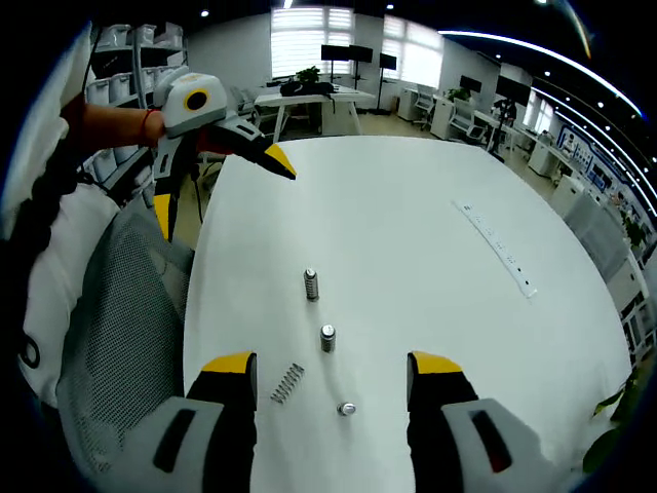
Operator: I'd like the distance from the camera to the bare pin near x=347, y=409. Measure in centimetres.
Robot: 19.3 cm
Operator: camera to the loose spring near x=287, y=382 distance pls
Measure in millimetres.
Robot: 217 mm
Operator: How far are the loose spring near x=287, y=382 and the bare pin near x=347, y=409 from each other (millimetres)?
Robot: 75 mm
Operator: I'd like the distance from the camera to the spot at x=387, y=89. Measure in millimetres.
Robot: 3570 mm
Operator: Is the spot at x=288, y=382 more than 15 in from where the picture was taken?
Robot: No
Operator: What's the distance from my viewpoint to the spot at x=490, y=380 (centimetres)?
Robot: 20.1 cm
